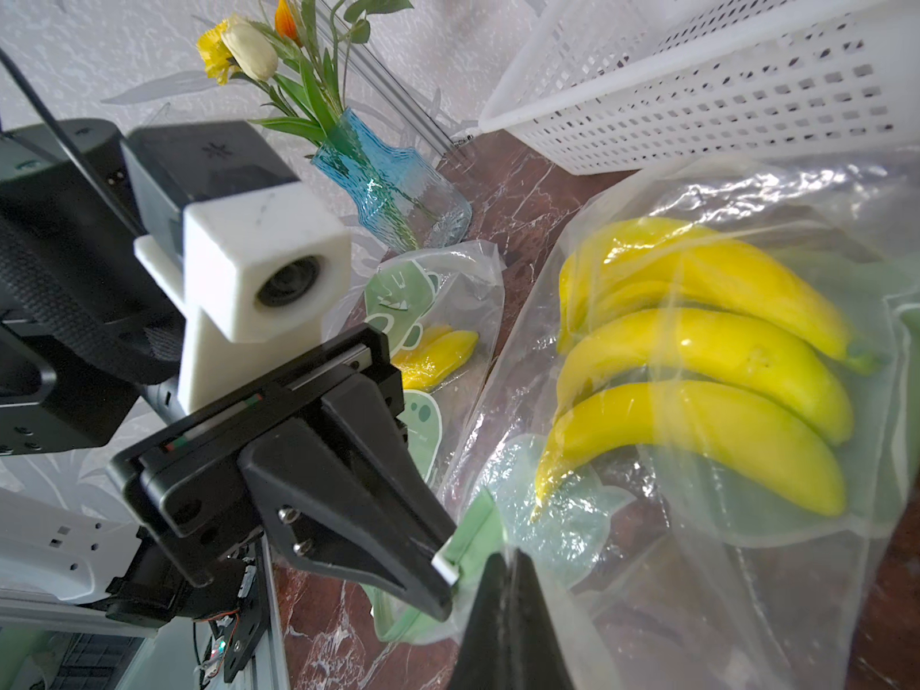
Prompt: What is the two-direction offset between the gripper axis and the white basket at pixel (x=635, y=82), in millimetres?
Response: Right: 68 millimetres and up: 114 millimetres

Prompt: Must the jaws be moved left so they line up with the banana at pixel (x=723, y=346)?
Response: No

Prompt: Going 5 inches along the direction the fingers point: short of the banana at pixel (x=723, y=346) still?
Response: No

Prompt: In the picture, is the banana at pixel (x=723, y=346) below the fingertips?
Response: No

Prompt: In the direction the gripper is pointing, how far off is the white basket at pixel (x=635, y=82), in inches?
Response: About 7.3 inches

